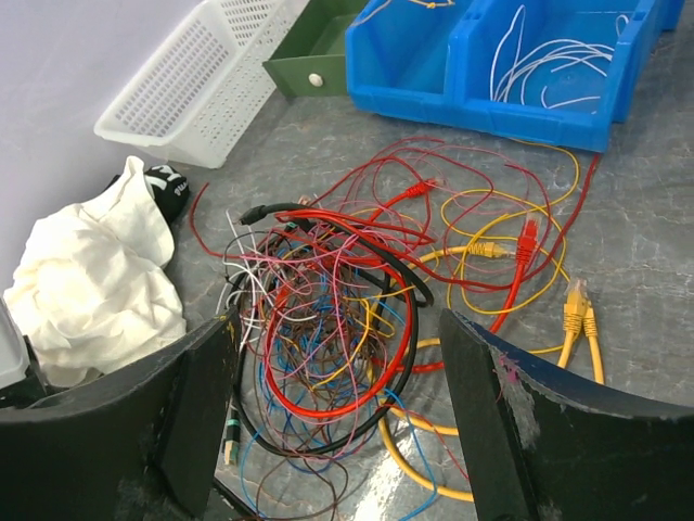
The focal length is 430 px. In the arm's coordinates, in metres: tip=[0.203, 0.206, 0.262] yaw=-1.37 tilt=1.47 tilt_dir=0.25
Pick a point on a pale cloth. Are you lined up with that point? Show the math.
Pale cloth: at (92, 299)
Going straight down, the gripper lands at: (467, 444)
Gap right in the image ≈ -0.384 m
Gap up in the image ≈ 0.172 m
Image right, in the arm's axes = (cos(yaw), sin(yaw)) = (cos(-1.37), sin(-1.37)) = (0.199, -0.980)
Image up, in the arm's axes = (-sin(yaw), cos(yaw)) = (0.980, 0.199)
Move = gap right · image right + gap up · image up = -0.384 · (0.199, -0.980) + 0.172 · (0.980, 0.199) = (0.092, 0.411) m
New position = tip + move = (0.203, 0.206) + (0.092, 0.411) = (0.295, 0.617) m
Length of the move = √(0.092² + 0.411²) = 0.421 m
Lined up (within 0.02 m)? 0.421 ≥ 0.02, so no
